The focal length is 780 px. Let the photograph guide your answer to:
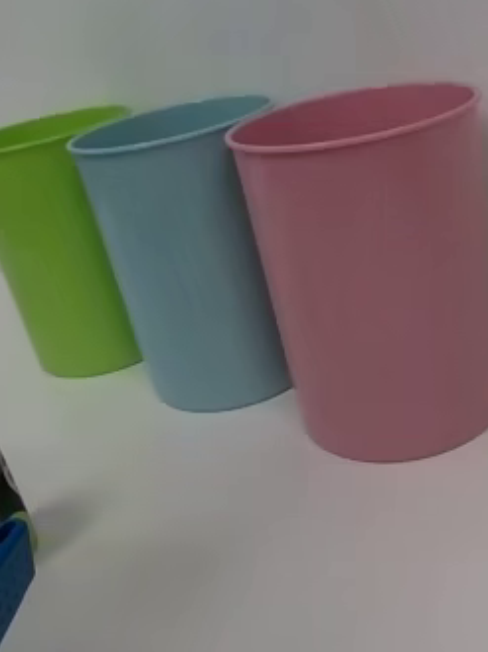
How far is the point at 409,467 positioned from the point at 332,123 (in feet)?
0.823

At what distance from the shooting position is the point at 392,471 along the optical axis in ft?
1.677

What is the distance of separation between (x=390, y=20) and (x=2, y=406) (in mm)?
476

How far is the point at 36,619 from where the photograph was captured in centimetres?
46.4

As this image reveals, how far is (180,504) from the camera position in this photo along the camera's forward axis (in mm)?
533

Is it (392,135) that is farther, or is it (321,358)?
(321,358)

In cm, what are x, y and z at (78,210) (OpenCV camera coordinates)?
(-14.1, -9.9, 68.0)

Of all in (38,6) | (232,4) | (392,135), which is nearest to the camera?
(392,135)

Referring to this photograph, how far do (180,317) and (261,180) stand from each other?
169 mm

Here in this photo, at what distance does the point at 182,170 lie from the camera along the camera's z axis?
0.546 m

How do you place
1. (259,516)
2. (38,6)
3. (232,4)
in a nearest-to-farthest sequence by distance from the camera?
(259,516) < (232,4) < (38,6)

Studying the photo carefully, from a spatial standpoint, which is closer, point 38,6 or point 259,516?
point 259,516

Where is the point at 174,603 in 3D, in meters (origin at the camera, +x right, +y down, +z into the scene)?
(-0.039, 0.158, 0.450)

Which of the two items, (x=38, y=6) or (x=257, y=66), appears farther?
(x=38, y=6)

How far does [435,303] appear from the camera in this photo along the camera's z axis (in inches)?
18.56

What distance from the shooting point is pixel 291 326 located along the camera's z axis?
51.7 cm

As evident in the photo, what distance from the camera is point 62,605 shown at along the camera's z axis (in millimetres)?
471

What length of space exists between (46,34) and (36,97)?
8.1 cm

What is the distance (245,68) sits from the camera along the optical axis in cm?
65.4

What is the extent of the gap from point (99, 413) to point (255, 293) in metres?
0.182

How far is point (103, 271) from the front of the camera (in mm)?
708

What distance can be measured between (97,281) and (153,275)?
132 mm

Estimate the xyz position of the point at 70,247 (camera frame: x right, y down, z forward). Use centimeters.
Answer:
(-15.0, -6.8, 69.3)
